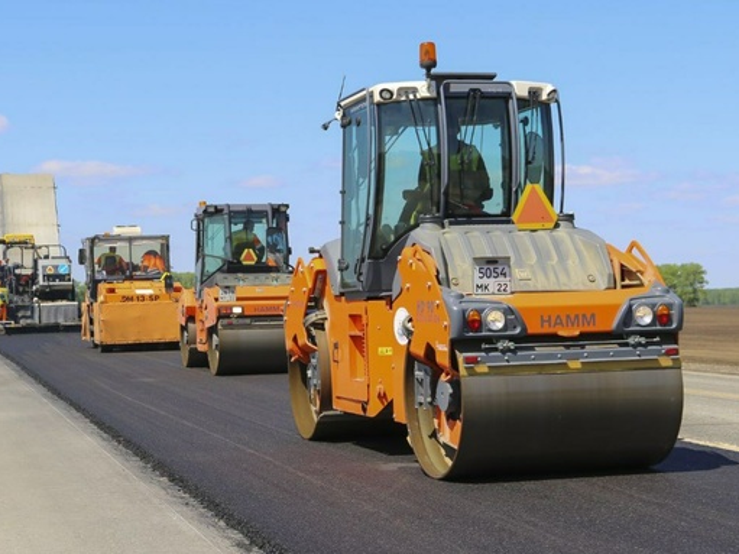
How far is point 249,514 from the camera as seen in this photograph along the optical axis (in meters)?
7.72

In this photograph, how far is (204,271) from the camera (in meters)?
21.8

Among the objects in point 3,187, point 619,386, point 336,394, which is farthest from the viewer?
point 3,187

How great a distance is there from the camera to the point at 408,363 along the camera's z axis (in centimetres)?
896

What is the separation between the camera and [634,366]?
323 inches

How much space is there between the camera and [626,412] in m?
8.17

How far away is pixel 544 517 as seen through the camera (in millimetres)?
7326

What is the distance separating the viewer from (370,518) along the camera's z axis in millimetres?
7501

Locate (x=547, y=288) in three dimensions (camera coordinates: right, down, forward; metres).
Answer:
(1.18, 0.08, 8.54)

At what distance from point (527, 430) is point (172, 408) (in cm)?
747

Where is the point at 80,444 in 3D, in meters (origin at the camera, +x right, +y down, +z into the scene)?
(-2.58, 1.50, 11.46)

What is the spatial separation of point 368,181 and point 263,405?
562 centimetres

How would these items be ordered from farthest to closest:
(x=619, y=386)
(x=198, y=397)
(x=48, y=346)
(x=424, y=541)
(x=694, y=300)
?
(x=694, y=300), (x=48, y=346), (x=198, y=397), (x=619, y=386), (x=424, y=541)

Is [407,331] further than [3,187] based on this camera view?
No

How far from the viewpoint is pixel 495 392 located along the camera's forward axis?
798 cm

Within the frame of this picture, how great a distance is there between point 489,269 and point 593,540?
7.65ft

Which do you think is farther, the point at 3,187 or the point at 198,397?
the point at 3,187

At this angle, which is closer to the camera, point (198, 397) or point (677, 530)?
point (677, 530)

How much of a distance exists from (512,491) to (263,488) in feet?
5.57

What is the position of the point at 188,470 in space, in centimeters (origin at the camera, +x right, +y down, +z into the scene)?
(-135, 144, 956)

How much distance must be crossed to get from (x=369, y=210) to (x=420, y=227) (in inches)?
24.3

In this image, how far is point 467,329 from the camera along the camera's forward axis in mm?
8011

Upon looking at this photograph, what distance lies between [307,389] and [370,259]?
2.24 metres
